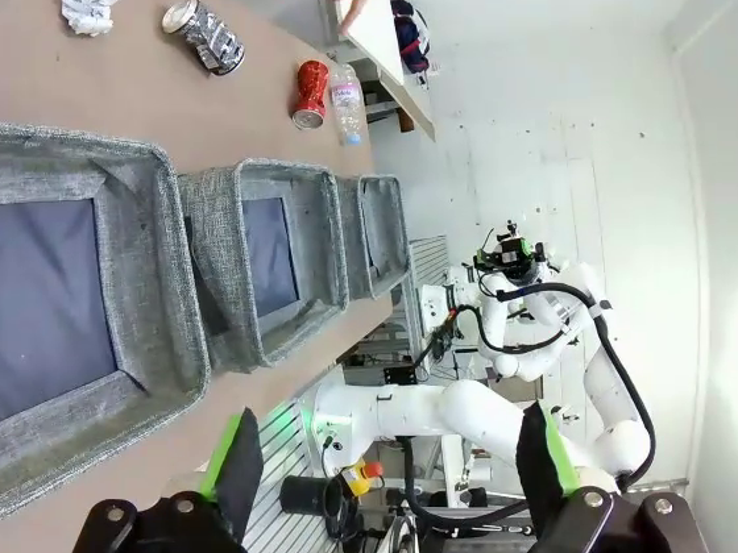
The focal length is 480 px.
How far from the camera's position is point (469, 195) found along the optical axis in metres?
3.619

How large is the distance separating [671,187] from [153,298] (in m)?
3.727

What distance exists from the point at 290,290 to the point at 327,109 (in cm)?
41.8

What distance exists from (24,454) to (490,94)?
3706mm

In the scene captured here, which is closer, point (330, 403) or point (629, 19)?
point (330, 403)

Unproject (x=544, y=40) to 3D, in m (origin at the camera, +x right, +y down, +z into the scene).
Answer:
(1.344, -1.819, 3.191)

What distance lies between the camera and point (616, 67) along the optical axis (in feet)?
10.024

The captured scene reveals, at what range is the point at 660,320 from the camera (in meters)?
3.278

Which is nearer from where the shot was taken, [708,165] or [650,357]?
[708,165]

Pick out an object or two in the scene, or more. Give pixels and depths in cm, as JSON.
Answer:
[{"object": "basket", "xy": [149, 263], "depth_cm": 40.3}]

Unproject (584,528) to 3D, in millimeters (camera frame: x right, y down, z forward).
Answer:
(44, 51, 81)

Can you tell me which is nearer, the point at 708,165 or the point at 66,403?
the point at 66,403

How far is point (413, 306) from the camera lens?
209.5 centimetres

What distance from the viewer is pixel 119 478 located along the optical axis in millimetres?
365

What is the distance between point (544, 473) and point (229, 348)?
1.396 feet

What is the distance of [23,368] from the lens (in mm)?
289

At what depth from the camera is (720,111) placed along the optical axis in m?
2.441

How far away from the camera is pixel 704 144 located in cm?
276.2
